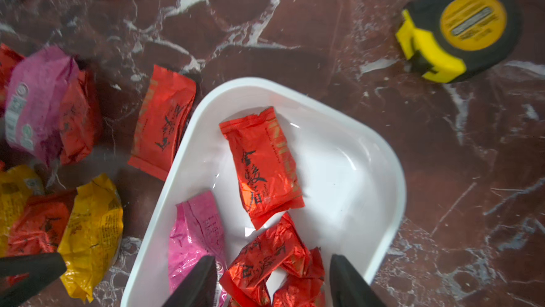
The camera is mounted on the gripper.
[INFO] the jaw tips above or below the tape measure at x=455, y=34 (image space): Below.
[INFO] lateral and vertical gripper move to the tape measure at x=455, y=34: 13.8 centimetres right, 8.8 centimetres up.
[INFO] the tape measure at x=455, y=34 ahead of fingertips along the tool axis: 11.5 centimetres.
